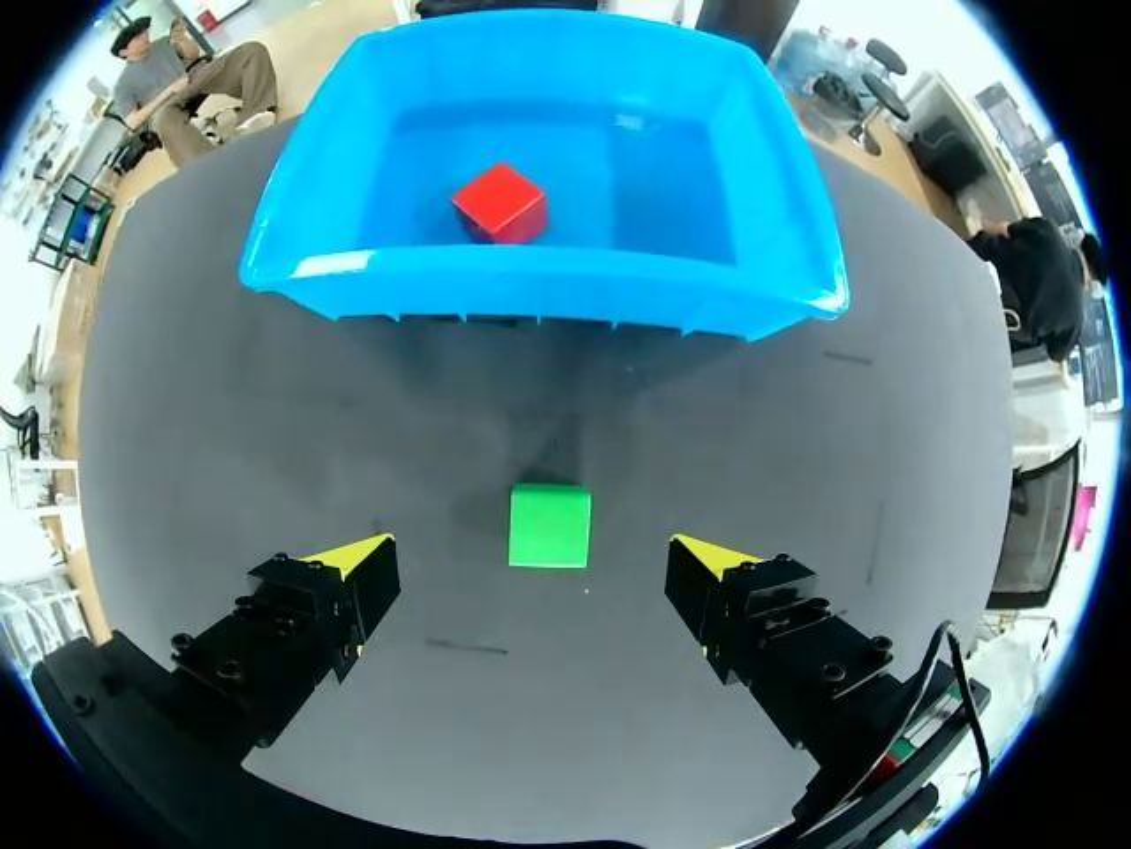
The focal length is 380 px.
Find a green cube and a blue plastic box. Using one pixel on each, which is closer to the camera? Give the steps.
Green cube: pixel (548, 512), depth ≈ 13.5 cm
Blue plastic box: pixel (658, 133), depth ≈ 17.3 cm
Compare the depths: 13.5 < 17.3
Closer: green cube
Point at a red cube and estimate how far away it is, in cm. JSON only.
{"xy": [500, 204], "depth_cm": 13.9}
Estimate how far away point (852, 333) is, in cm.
17.0
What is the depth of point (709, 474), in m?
0.164
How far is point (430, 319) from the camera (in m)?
0.169
